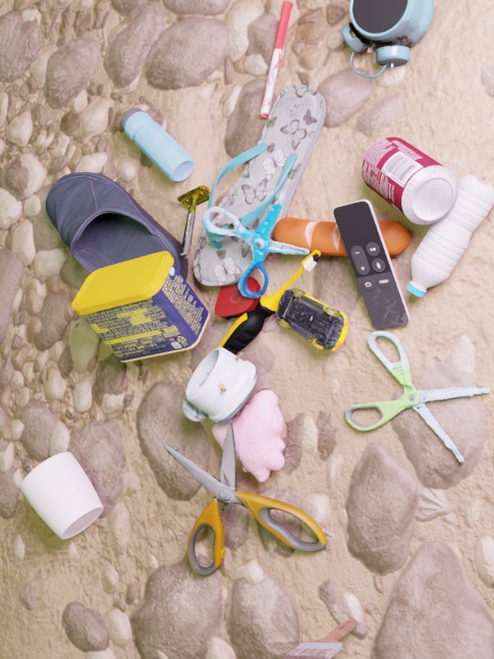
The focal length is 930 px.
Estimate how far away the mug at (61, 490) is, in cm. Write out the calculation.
Edges: (40, 463), (85, 530)
True size across the line of sight ≈ 10.8 cm
Size in pixels = √((85 − 40)² + (530 − 463)²) = 81 px
Distance = focal length × true size ÷ size in pixels = 930 × 10.8 ÷ 81 = 124.0 cm
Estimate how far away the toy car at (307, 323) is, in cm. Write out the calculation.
Edges: (278, 302), (345, 338)
True size across the line of sight ≈ 8.7 cm
Size in pixels = √((345 − 278)² + (338 − 302)²) = 76 px
Distance = focal length × true size ÷ size in pixels = 930 × 8.7 ÷ 76 = 106.5 cm
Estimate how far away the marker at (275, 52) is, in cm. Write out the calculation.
Edges: (288, 0), (263, 119)
True size across the line of sight ≈ 14.7 cm
Size in pixels = √((288 − 263)² + (119 − 0)²) = 122 px
Distance = focal length × true size ÷ size in pixels = 930 × 14.7 ÷ 122 = 112.1 cm
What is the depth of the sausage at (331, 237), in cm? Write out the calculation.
Edges: (272, 234), (411, 239)
True size across the line of sight ≈ 15.6 cm
Size in pixels = √((411 − 272)² + (239 − 234)²) = 139 px
Distance = focal length × true size ÷ size in pixels = 930 × 15.6 ÷ 139 = 104.4 cm
